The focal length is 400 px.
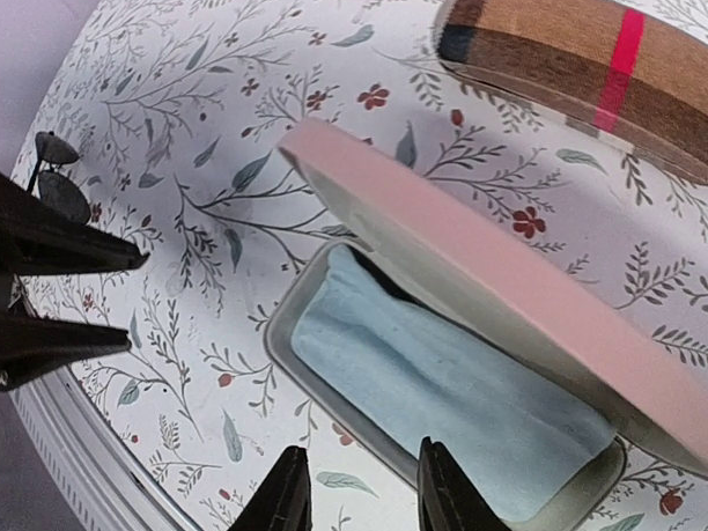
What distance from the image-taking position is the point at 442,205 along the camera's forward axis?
8.9cm

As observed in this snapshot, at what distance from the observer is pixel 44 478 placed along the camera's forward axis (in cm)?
28.1

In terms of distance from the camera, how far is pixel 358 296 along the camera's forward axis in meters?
0.173

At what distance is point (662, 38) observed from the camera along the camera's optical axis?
0.106 metres

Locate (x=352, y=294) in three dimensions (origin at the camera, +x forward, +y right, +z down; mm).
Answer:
(174, -1, 13)

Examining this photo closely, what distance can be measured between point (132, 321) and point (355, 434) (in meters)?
0.182

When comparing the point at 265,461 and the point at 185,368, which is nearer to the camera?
the point at 265,461

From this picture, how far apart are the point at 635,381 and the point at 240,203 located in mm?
210

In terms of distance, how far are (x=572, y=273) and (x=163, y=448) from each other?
25.4 cm

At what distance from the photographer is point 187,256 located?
23.3cm

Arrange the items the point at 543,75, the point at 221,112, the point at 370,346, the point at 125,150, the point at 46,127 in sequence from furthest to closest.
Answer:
the point at 46,127 → the point at 125,150 → the point at 221,112 → the point at 370,346 → the point at 543,75

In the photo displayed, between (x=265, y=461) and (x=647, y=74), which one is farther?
(x=265, y=461)

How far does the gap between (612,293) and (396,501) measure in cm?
13.2

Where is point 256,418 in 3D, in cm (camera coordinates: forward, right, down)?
(19.5, -5.2, 8.1)

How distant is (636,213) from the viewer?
139 mm

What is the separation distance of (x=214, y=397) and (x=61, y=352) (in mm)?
112

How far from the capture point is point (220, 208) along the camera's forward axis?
22.8 cm

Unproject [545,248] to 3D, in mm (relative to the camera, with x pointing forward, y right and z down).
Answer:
(154, 81, -7)

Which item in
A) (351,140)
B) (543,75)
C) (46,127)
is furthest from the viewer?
(46,127)

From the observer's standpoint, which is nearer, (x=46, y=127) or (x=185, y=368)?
(x=185, y=368)

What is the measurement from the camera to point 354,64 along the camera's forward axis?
20.8 centimetres

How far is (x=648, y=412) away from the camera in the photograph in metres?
0.063

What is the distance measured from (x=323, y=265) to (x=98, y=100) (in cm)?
35.1
